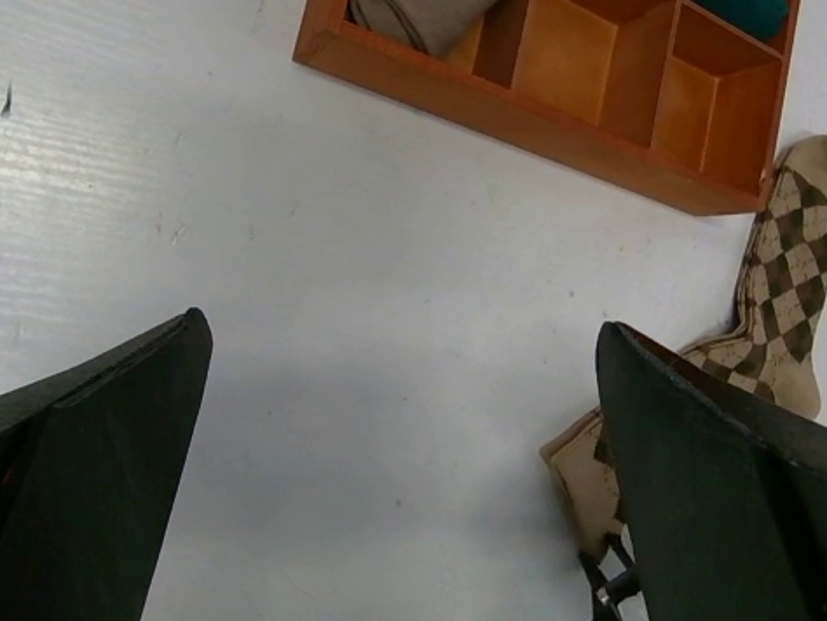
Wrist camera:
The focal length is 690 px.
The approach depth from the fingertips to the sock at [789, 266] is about twenty centimetres.
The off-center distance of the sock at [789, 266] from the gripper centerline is twenty-four centimetres right.
